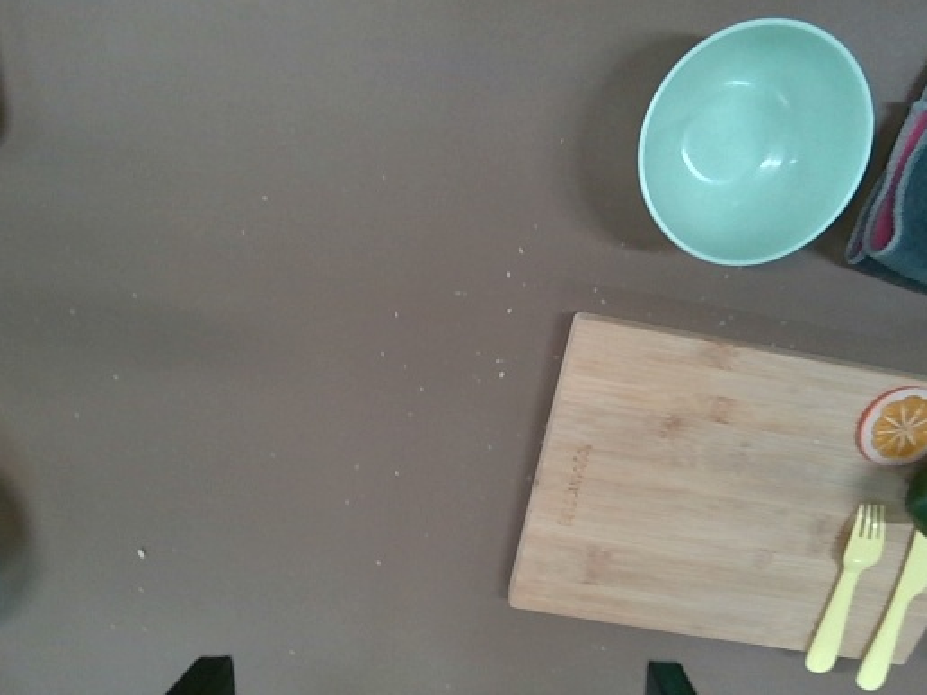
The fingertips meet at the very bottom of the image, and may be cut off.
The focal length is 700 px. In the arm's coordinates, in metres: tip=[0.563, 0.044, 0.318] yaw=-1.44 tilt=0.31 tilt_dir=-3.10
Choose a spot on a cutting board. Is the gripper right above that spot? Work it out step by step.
Cutting board: at (701, 480)
Where the gripper would land: (484, 315)
Gap right in the picture ≈ 0.151 m
Gap up in the picture ≈ -0.116 m
Picture right, in the arm's axes = (cos(yaw), sin(yaw)) = (cos(-1.44), sin(-1.44)) = (0.130, -0.991)
Picture up, in the arm's axes = (-sin(yaw), cos(yaw)) = (0.991, 0.130)
Move = gap right × picture right + gap up × picture up = 0.151 × (0.130, -0.991) + (-0.116) × (0.991, 0.130) = (-0.095, -0.165) m
Goal = tip + move = (0.563, 0.044) + (-0.095, -0.165) = (0.468, -0.121) m
Distance to move = √((-0.095)² + (-0.165)²) = 0.190 m
Lined up (within 0.02 m)? 0.190 ≥ 0.02, so no
